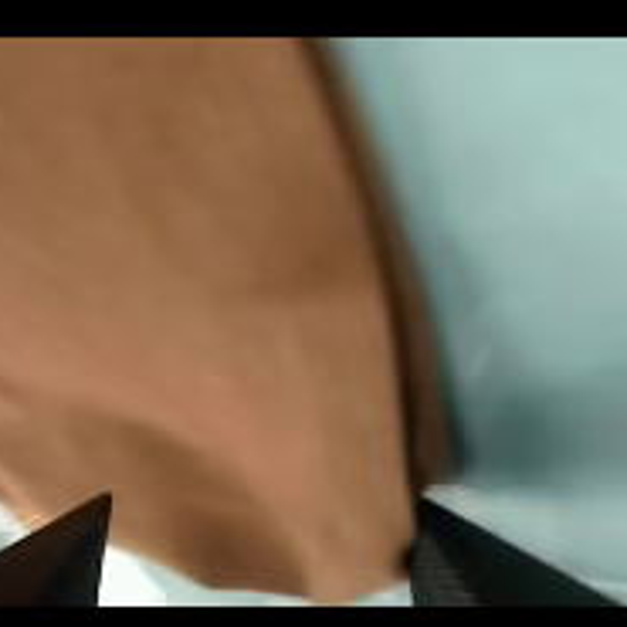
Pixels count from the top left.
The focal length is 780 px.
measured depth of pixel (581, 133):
12.1 centimeters
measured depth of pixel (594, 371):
13.9 centimeters
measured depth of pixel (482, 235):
13.8 centimeters
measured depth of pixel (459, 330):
15.0 centimeters
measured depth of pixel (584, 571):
16.3 centimeters
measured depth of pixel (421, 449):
16.8 centimeters
